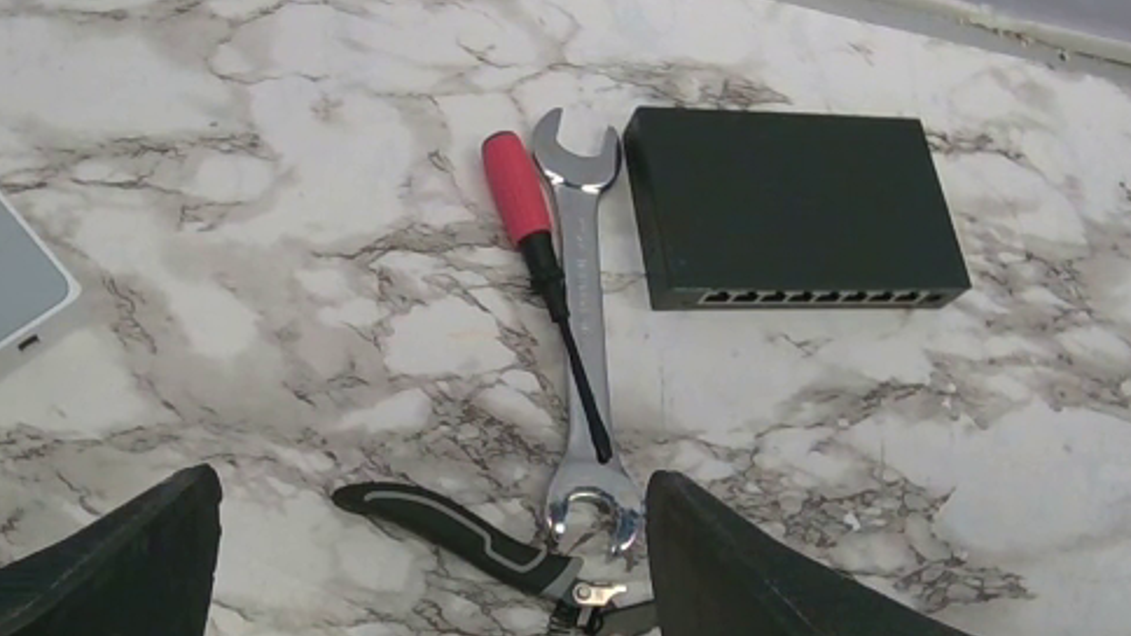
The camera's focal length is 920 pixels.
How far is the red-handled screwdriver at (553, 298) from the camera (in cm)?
44.1
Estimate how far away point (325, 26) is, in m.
0.464
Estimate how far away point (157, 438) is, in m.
0.372
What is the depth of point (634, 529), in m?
0.388
